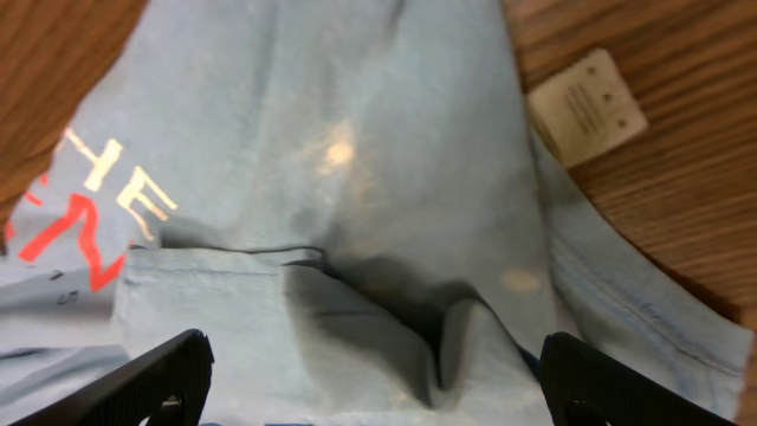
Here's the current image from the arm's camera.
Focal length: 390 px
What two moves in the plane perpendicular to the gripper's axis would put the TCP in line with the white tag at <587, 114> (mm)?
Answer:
To center the white tag at <587, 114> on the tool axis, the gripper moves 63 mm right and 50 mm up.
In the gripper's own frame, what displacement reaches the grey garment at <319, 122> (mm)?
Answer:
The fingertips will meet the grey garment at <319, 122> after a gripper-frame move of 20 mm left, 43 mm up and 65 mm forward.
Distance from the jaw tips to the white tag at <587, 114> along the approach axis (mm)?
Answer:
The remaining forward travel before the fingers are even with the white tag at <587, 114> is 43 mm.
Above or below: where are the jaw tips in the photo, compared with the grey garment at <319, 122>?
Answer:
The jaw tips appear below the grey garment at <319, 122> in the photo.
